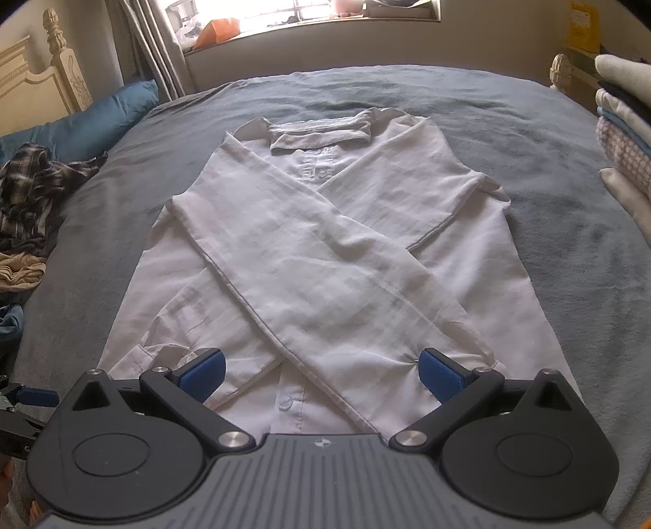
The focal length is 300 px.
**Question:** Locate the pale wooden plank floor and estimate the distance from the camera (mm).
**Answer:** I can't answer that: there isn't a pale wooden plank floor in the photo.

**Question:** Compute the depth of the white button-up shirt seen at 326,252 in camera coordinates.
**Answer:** I'd estimate 273 mm.

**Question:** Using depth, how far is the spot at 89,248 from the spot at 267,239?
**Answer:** 321 mm

